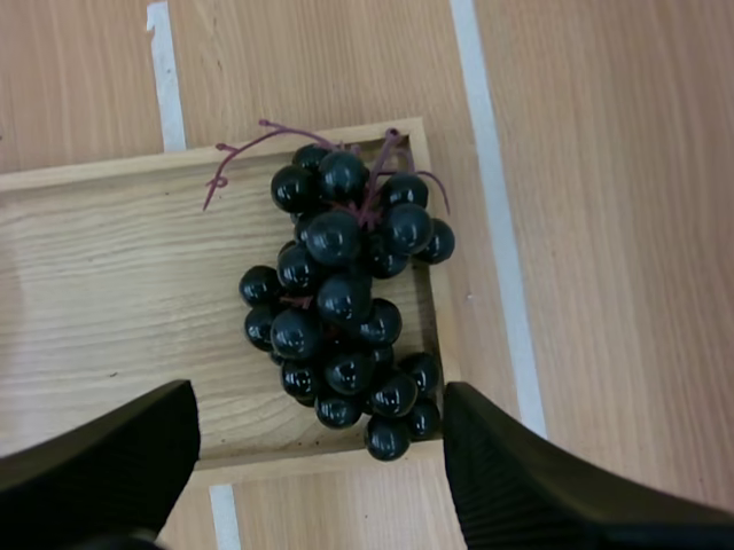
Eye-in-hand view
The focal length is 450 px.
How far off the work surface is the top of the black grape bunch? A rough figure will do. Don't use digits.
Three inches
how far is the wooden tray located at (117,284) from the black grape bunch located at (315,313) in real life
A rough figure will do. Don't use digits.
Five inches
